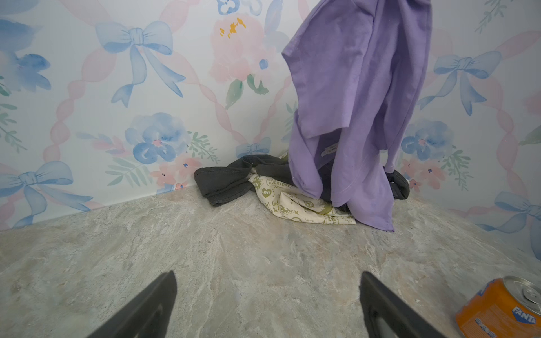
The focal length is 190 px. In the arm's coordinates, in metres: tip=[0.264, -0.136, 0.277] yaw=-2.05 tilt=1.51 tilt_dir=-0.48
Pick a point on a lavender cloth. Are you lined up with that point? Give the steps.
Lavender cloth: pixel (356, 53)
Where the gripper would land, going straight down: below the image
Error right in the image ≈ 0.134 m
Error up in the image ≈ 0.274 m
Image right, in the arm's axes = (cos(yaw), sin(yaw)) = (cos(-2.05), sin(-2.05)) = (-0.461, -0.887)
Image up, in the arm's axes = (-sin(yaw), cos(yaw)) = (0.887, -0.461)
Move = error right · image right + error up · image up = 0.134 · (-0.461, -0.887) + 0.274 · (0.887, -0.461) = (0.181, -0.245) m
Goal = tip + move = (0.264, -0.136) + (0.181, -0.245) = (0.445, -0.381) m
Length of the move = √(0.181² + (-0.245)²) = 0.305 m
Lined up (within 0.02 m)? 0.305 ≥ 0.02, so no
